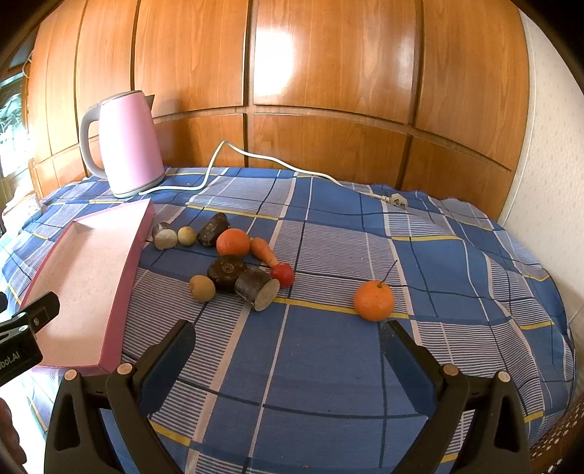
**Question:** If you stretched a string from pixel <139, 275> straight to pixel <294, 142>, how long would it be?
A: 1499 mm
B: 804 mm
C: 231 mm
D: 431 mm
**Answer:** D

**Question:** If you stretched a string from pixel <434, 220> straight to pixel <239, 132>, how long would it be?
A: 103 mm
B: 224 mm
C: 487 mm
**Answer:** C

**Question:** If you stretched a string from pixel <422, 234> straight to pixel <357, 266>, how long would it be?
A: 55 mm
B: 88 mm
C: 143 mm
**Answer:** C

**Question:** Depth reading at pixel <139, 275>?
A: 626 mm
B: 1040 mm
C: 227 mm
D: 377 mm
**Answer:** C

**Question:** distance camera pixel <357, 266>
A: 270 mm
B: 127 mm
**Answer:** A

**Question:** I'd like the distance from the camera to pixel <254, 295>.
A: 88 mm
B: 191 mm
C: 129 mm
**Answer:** B

